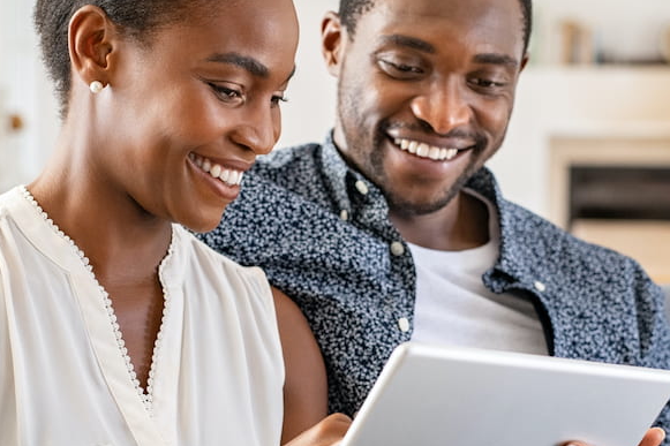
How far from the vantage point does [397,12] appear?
159 centimetres

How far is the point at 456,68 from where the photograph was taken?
62.2 inches

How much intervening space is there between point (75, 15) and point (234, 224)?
382 millimetres

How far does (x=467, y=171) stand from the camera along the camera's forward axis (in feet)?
5.32

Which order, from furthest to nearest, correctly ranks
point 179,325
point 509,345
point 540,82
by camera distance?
point 540,82, point 509,345, point 179,325

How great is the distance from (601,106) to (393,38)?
18.9 feet

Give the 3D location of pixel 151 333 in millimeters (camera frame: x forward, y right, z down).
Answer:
(1239, -158, 95)

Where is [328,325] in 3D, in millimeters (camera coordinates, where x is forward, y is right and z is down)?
(1478, -7, 105)

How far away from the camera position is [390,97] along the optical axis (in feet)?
5.24

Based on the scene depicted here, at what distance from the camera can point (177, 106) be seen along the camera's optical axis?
3.83 ft

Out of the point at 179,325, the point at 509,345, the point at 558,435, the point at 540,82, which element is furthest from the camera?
the point at 540,82

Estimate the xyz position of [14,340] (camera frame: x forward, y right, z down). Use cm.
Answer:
(113, -25, 9)

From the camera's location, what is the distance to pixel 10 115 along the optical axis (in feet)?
16.3

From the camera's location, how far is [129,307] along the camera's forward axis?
1236 millimetres

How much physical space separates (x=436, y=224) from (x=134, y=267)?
0.51 m

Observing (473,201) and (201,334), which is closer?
(201,334)

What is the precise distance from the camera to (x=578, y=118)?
23.7ft

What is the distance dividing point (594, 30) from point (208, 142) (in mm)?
6338

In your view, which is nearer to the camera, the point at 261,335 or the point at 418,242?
the point at 261,335

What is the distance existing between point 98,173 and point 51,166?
0.21 ft

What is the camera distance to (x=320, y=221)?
5.12ft

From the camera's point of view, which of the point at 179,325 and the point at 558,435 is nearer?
the point at 558,435

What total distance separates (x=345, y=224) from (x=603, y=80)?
5.81 meters
